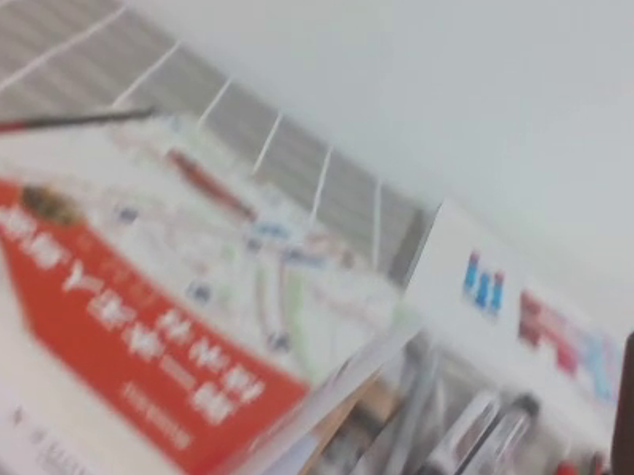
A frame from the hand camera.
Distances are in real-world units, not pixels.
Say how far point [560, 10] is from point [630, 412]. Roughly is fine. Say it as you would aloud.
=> twenty-seven inches
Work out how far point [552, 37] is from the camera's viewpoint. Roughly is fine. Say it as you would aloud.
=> twenty-nine inches
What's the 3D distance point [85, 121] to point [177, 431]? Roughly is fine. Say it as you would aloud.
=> eight inches
